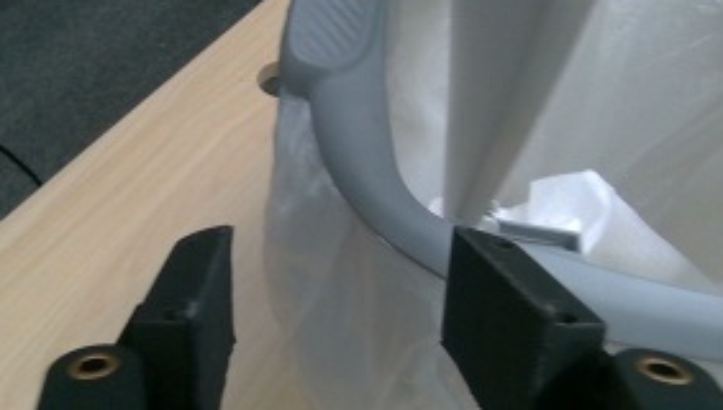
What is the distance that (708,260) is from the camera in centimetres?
25.0

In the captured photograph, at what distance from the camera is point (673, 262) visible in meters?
0.241

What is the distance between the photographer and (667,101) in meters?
0.260

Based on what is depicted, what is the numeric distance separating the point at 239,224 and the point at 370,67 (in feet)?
0.933

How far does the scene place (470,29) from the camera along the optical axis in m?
0.254

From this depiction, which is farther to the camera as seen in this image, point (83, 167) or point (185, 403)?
point (83, 167)

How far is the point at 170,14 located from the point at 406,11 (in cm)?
156.7

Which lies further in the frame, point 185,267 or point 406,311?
point 406,311

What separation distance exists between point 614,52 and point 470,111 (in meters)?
0.064

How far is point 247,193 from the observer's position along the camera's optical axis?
1.441 feet

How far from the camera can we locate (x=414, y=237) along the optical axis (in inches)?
5.31

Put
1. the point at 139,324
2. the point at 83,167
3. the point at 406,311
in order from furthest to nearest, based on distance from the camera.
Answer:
the point at 83,167 → the point at 406,311 → the point at 139,324

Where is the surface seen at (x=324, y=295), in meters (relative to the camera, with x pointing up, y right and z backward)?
(-0.027, -0.011, -0.161)

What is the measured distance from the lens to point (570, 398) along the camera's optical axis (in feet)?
0.247

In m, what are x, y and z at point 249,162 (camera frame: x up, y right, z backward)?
(0.035, -0.094, -0.459)

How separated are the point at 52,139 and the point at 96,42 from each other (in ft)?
1.186

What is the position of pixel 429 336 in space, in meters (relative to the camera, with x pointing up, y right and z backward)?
(-0.034, 0.017, -0.144)

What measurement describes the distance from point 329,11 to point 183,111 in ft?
1.144

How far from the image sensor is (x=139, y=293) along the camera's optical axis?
378 millimetres

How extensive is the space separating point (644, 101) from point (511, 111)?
56 millimetres

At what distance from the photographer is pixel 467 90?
26.3 centimetres

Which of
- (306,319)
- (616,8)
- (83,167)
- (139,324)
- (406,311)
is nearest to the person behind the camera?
(139,324)

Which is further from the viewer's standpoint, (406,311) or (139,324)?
(406,311)
